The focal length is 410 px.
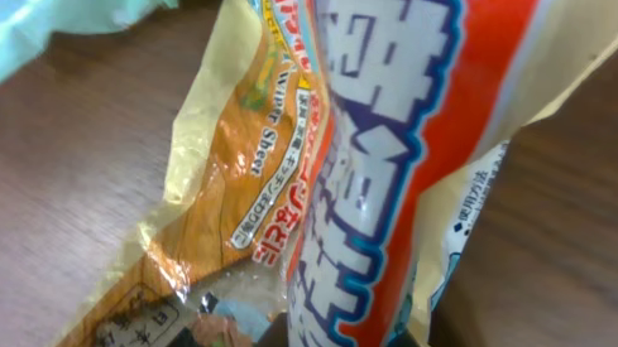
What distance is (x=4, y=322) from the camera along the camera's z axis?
0.630 feet

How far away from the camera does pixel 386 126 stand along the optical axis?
5.4cm

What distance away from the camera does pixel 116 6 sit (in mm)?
130

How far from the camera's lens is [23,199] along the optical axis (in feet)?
0.582

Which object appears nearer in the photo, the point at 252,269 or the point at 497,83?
the point at 497,83

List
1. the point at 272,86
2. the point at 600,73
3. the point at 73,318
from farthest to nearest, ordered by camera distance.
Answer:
the point at 73,318 > the point at 272,86 > the point at 600,73

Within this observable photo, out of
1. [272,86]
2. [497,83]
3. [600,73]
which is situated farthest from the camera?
[272,86]

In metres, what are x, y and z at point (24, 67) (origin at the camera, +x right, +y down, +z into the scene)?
(-0.110, -0.041, 0.167)

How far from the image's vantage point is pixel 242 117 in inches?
5.23

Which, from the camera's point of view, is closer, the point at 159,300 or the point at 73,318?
the point at 159,300

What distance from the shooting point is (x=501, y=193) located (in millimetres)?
112

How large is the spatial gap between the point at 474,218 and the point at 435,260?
0.63 inches

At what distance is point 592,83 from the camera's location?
3.99 inches

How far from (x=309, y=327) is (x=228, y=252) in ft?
0.252

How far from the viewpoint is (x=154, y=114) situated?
149 mm

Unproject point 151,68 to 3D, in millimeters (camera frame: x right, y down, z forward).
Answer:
(-55, -37, 147)

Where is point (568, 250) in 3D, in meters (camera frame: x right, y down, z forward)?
(0.072, 0.021, 0.108)

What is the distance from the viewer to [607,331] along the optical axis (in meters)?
0.107

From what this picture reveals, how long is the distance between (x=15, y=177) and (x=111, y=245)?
5.4 cm

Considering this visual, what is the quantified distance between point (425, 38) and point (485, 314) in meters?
0.098

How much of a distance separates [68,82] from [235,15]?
0.076 metres

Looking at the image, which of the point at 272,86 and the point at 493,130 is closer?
the point at 493,130

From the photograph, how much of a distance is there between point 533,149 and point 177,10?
12.0cm
